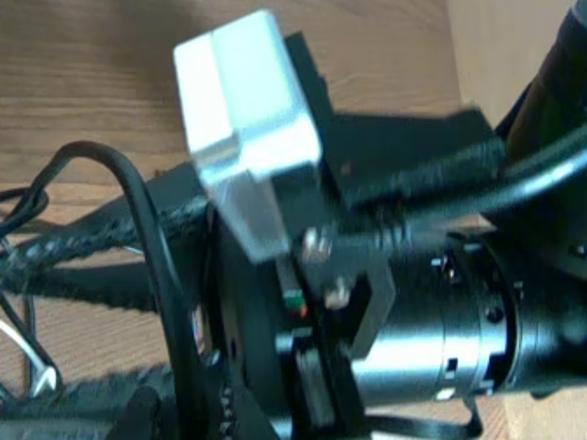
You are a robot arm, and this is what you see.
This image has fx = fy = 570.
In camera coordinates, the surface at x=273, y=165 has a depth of 102mm.
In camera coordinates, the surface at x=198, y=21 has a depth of 474mm.
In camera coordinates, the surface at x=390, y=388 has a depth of 166mm.
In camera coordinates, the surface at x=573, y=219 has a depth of 153mm.
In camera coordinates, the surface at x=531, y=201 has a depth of 160mm.
